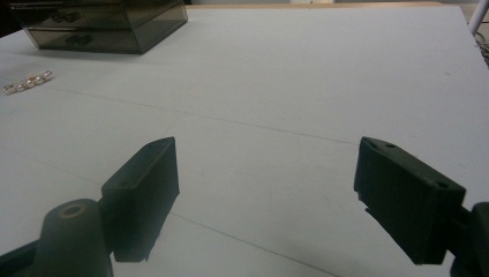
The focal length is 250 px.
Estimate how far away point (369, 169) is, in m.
0.09
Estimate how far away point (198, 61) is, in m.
0.31
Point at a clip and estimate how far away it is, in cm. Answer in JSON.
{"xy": [27, 82], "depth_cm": 31.9}
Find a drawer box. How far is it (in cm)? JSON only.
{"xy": [104, 22], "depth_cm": 33.6}
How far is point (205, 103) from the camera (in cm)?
24.3
